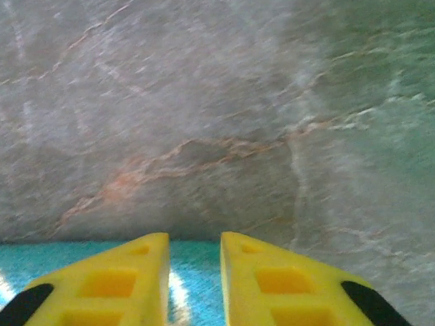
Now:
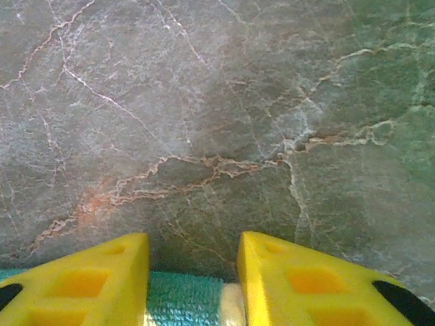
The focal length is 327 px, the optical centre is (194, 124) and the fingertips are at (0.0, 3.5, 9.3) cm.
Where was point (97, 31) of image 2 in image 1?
[129, 31]
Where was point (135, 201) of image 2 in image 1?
[157, 179]
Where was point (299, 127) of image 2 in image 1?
[300, 114]
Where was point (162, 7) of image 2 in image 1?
[187, 13]
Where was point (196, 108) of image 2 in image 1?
[214, 98]
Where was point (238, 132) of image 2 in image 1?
[250, 118]
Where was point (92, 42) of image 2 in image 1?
[124, 40]
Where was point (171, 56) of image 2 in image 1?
[194, 54]
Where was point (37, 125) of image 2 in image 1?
[68, 112]
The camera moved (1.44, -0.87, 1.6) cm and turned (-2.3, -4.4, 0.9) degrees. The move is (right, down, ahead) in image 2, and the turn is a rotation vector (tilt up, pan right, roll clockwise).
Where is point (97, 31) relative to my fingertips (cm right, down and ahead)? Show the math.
Same point in image 1: (129, 31)
Lens distortion: small
Without the rotation = (129, 31) rotated by (2.3, 4.4, -0.9) degrees = (153, 19)
Disparity in x = 153 − 97 = 56 px
Pixels from centre = 153 − 194 = -41 px
Depth = (focal length × move right − pixels from centre × move ahead) / disparity = (327 × 1.44 − (-41) × 1.6) / 56 = (470.88 − (-65.6)) / 56 = 536.48 / 56 = 9.6 cm
Right of the camera = (x − centre x) × depth / focal length = (97 − 194) × 9.6 / 327 = -2.8 cm
Down from the camera = (y − centre y) × depth / focal length = (31 − 124) × 9.6 / 327 = -2.7 cm
From the fingertips = (right, down, depth) − fingertips = (-2.8, -2.7, 9.6) − (0.0, 3.5, 9.3) = (-2.8, -6.2, 0.3) cm
Between the fingers? no
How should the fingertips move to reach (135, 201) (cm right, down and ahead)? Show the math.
Same point in image 1: (157, 179)
Lens distortion: small
Without the rotation = (157, 179) rotated by (2.3, 4.4, -0.9) degrees = (183, 166)
Disparity in x = 183 − 135 = 48 px
Pixels from centre = 183 − 194 = -11 px
Depth = (focal length × move right − pixels from centre × move ahead) / disparity = (327 × 1.44 − (-11) × 1.6) / 48 = (470.88 − (-17.6)) / 48 = 488.48 / 48 = 10.2 cm
Right of the camera = (x − centre x) × depth / focal length = (135 − 194) × 10.2 / 327 = -1.8 cm
Down from the camera = (y − centre y) × depth / focal length = (201 − 124) × 10.2 / 327 = 2.4 cm
From the fingertips = (right, down, depth) − fingertips = (-1.8, 2.4, 10.2) − (0.0, 3.5, 9.3) = (-1.8, -1.1, 0.9) cm
Between the fingers? maybe
